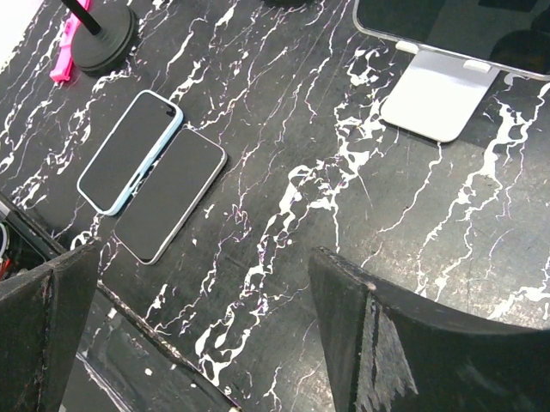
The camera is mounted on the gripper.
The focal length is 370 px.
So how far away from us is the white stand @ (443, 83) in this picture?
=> About 0.315 m.
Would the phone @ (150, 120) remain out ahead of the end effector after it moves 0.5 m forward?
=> No.
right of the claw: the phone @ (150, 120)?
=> No.
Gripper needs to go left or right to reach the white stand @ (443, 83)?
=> Right.
